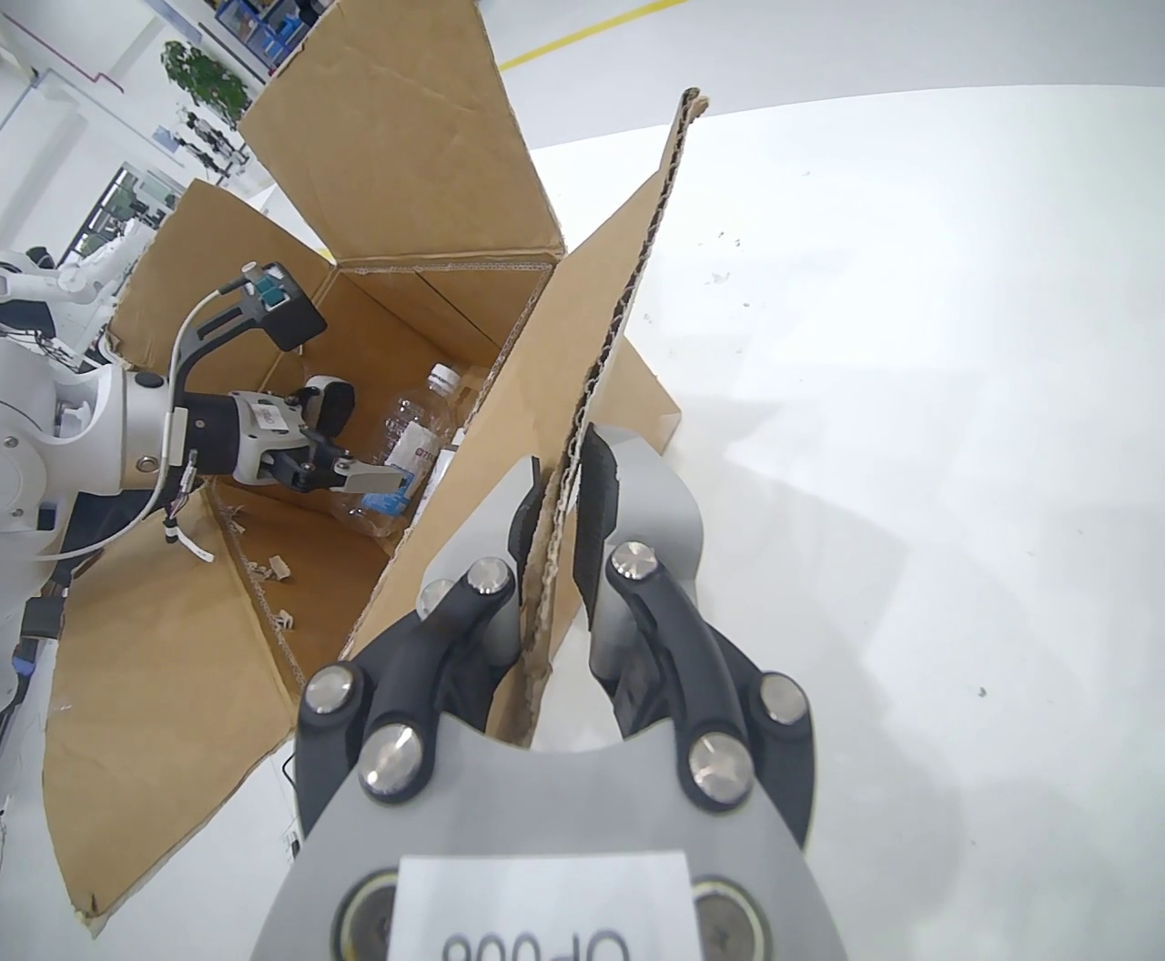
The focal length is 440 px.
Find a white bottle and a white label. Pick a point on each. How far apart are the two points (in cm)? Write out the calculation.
White bottle: at (419, 425), depth ≈ 42.5 cm
White label: at (641, 899), depth ≈ 4.9 cm
Difference in the image plane ≈ 17.6 cm
Depth difference = 42.5 - 4.9 = 37.6 cm
Total distance = √(difference in the image plane² + depth difference²) = √(17.6² + 37.6²) = 41.5 cm
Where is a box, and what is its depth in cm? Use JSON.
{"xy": [419, 278], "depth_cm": 31.2}
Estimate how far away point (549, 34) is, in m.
2.355
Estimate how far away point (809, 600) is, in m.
0.230
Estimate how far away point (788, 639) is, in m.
0.228
